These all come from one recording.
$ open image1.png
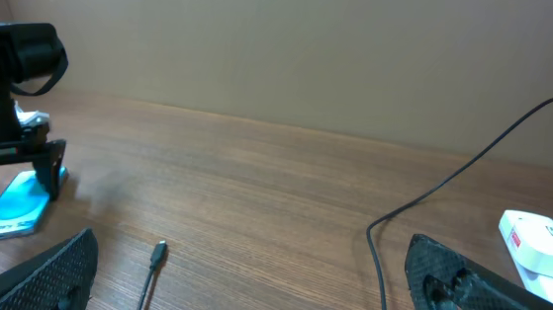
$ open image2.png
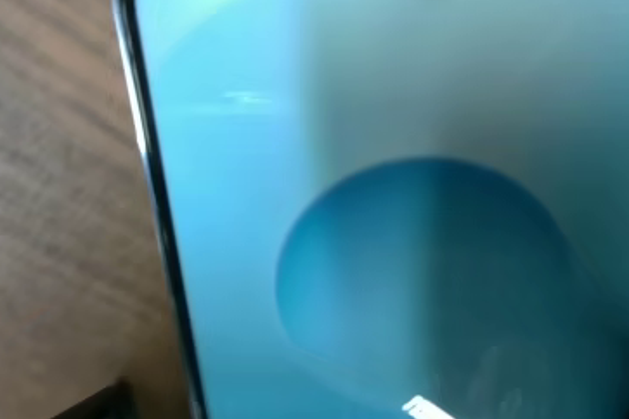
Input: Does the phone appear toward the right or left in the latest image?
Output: Right.
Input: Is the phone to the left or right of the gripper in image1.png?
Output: Left.
